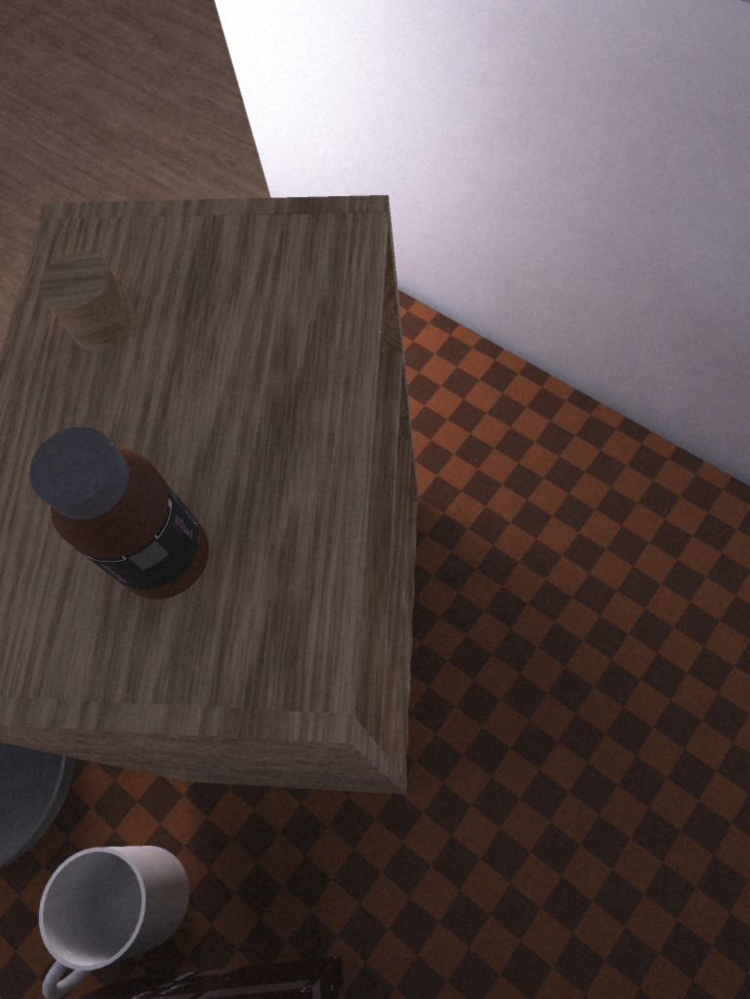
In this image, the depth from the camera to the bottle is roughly 28 cm.
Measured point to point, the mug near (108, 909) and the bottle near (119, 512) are 54 cm apart.
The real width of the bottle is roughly 4 cm.
